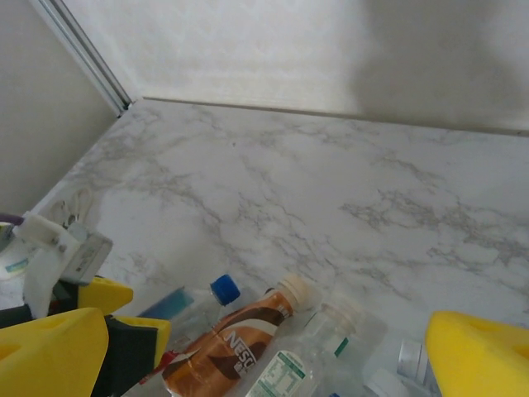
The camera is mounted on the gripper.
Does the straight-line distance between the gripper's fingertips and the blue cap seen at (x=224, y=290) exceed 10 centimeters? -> Yes
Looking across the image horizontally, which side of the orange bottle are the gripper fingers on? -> Right
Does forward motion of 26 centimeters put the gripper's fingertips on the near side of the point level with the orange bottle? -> No
